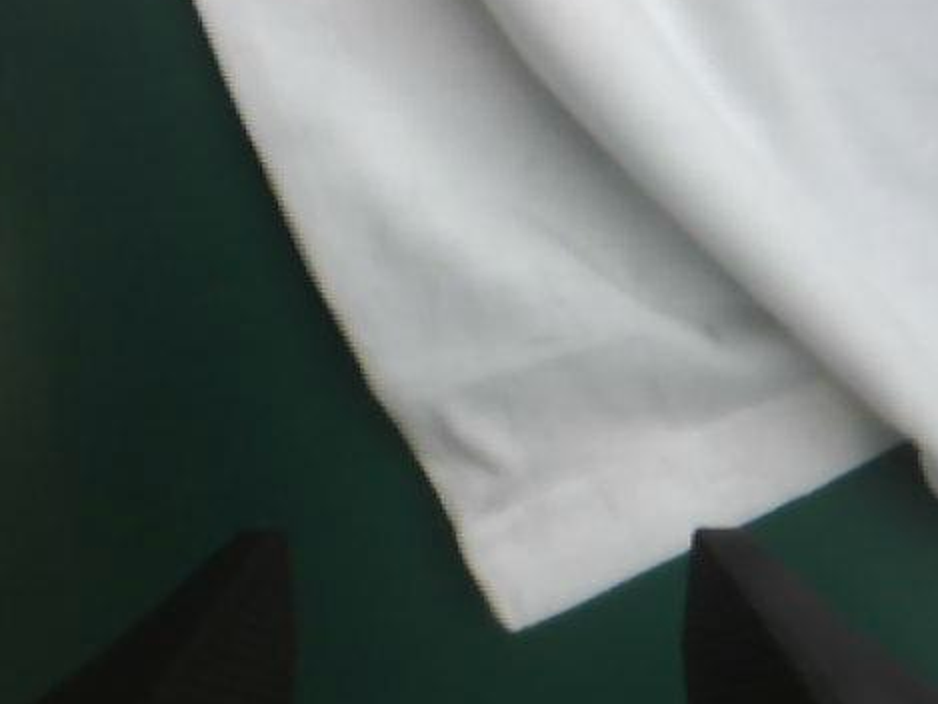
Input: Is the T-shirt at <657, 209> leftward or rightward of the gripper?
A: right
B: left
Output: A: right
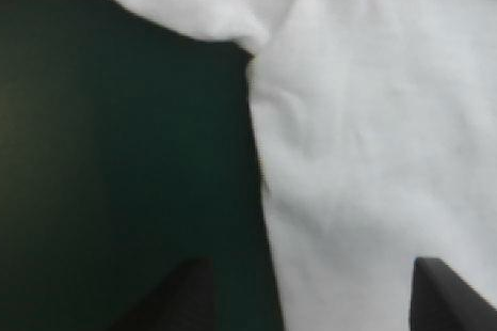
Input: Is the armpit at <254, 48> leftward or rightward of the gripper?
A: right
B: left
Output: B: left
